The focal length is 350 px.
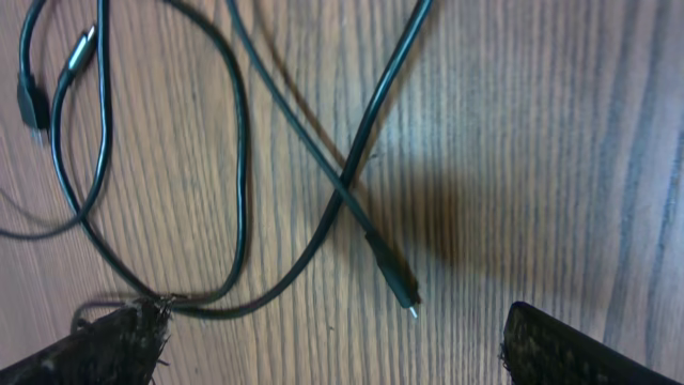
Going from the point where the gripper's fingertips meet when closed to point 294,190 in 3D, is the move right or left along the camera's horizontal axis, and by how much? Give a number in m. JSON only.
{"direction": "left", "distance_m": 0.021}

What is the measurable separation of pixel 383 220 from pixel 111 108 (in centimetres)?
17.5

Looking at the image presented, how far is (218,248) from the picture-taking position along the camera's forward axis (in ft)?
0.636

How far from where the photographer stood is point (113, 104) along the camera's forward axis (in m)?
0.203

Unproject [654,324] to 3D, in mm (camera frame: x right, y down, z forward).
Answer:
(109, 46, 119)

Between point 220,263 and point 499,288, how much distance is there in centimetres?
14.3

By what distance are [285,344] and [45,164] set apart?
215 millimetres

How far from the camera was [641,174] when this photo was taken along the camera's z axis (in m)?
0.112

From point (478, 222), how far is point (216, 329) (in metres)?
0.165

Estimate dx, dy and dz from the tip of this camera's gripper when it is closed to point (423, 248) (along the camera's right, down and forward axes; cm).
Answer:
(3.6, -1.1, 5.2)

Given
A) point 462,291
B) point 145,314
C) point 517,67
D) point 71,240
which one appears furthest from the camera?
point 71,240

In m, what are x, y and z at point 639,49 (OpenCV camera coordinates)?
(0.092, -0.043, 0.106)

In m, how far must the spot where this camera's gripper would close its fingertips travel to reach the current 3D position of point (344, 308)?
0.077

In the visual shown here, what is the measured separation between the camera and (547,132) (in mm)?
120

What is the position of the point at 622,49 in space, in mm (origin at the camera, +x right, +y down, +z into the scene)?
(89, -44, 107)

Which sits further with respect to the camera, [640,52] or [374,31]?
[374,31]

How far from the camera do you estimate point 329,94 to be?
0.488 feet

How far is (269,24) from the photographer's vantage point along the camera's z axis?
15.3 cm

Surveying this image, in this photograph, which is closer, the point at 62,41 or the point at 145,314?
the point at 145,314

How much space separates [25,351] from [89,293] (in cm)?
14.2

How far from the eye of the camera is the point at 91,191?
0.222 metres

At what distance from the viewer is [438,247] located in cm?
14.4

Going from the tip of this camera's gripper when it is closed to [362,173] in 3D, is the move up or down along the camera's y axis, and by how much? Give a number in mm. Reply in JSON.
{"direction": "up", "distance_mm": 42}

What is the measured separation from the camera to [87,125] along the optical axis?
21.7 centimetres

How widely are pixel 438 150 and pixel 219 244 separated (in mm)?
128

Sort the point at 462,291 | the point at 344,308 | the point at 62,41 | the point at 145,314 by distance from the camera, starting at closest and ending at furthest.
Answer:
the point at 145,314, the point at 462,291, the point at 344,308, the point at 62,41

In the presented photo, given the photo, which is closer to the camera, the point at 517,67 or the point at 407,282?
the point at 517,67
